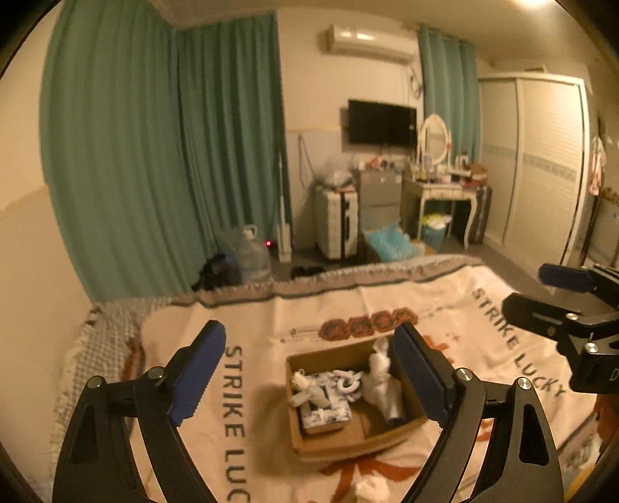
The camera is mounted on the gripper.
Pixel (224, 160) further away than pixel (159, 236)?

yes

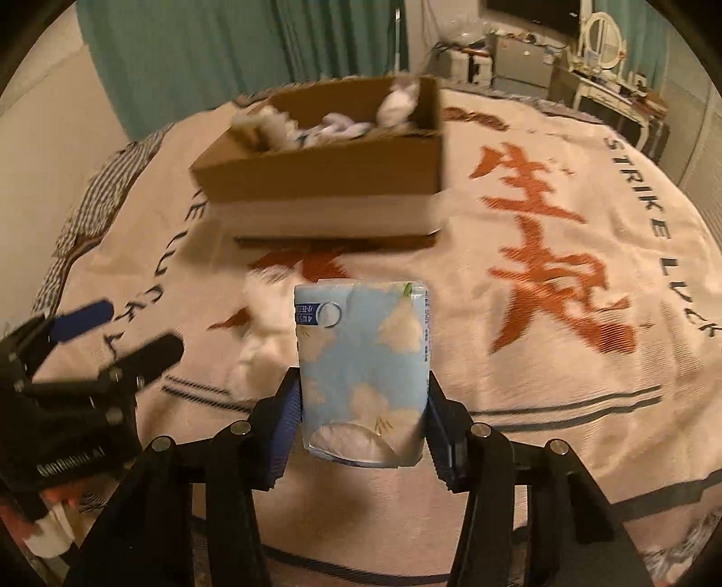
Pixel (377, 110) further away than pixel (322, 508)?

yes

